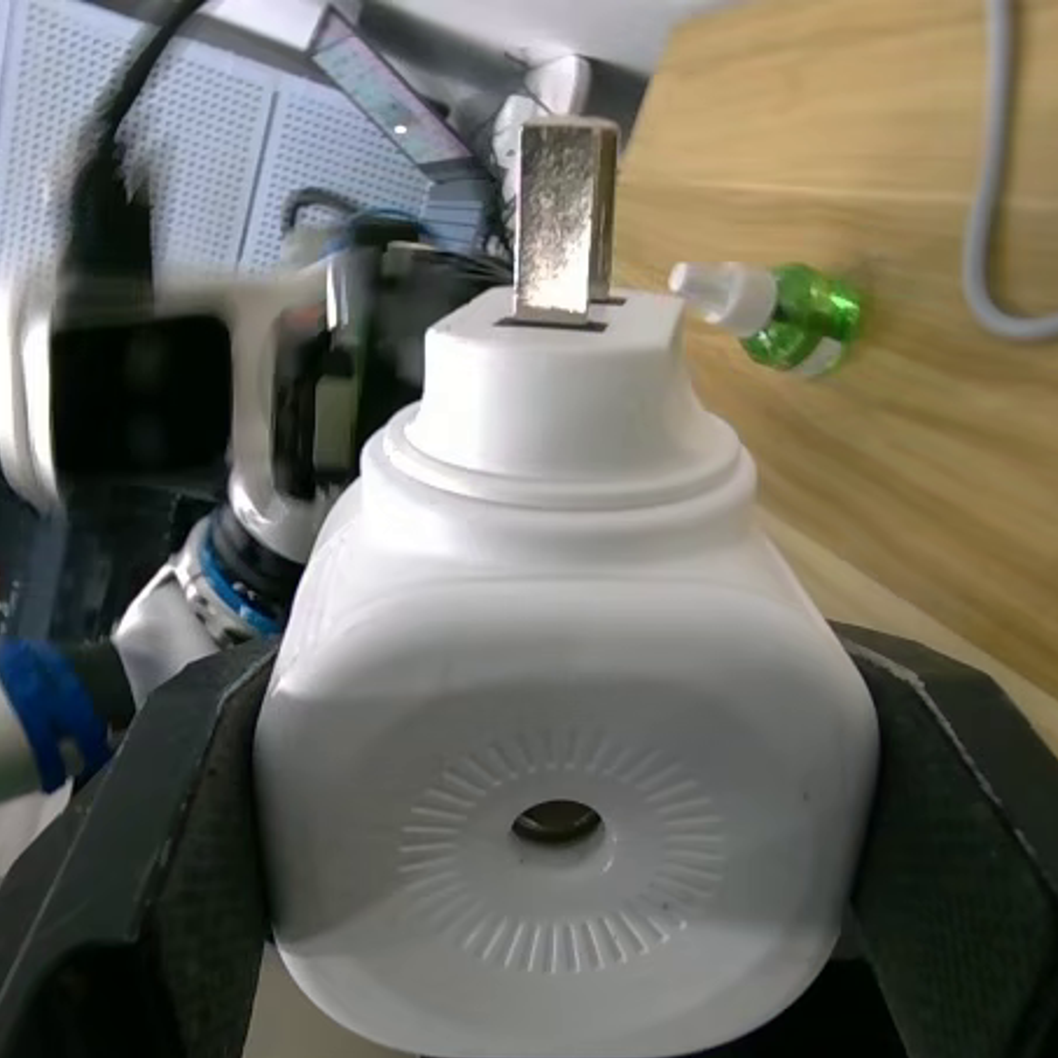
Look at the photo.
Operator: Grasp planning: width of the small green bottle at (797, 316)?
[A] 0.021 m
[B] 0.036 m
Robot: [B]
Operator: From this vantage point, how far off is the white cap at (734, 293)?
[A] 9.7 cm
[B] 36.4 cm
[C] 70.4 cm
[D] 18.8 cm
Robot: [B]
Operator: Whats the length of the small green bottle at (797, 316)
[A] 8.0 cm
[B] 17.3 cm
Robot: [A]
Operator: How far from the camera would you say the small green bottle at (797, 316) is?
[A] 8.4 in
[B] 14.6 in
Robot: [B]
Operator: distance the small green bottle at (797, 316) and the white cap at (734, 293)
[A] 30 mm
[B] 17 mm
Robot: [A]
